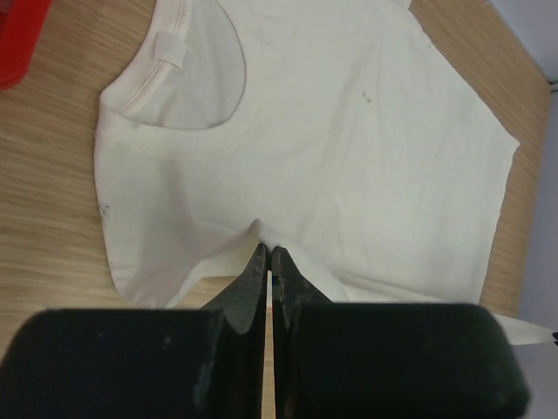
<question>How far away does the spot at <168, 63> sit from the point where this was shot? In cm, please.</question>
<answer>I'd estimate 29.4 centimetres.</answer>
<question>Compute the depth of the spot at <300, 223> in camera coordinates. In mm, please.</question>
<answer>I'd estimate 381 millimetres.</answer>
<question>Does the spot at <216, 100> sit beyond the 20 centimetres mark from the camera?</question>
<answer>yes</answer>
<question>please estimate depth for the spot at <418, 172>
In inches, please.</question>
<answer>Approximately 19.7 inches.</answer>
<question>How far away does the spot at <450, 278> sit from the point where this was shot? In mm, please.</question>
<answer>562 millimetres.</answer>
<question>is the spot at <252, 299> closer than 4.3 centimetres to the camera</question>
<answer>no</answer>
